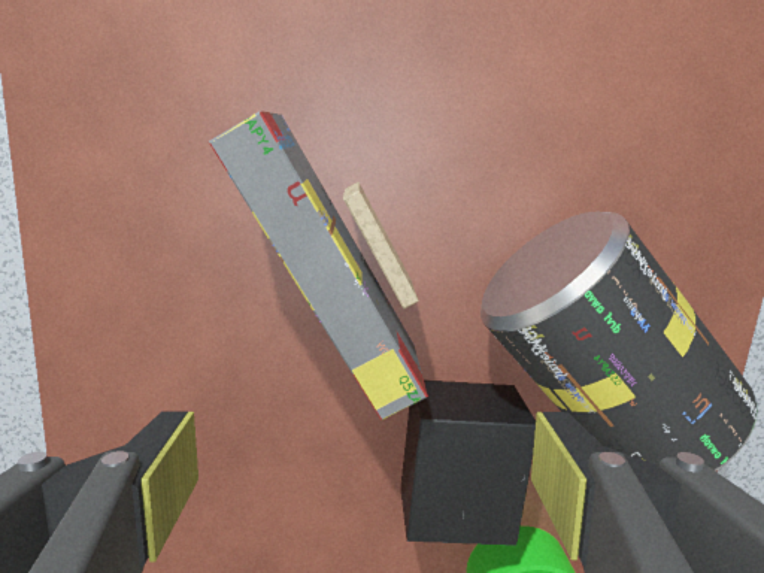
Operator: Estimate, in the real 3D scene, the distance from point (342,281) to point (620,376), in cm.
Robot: 11.6
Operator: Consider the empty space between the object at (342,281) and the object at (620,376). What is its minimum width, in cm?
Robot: 3.6
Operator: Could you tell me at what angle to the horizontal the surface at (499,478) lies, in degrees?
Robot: 0
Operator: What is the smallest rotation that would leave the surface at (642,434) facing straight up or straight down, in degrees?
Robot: 26
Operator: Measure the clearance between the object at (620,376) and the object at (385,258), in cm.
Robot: 3.0
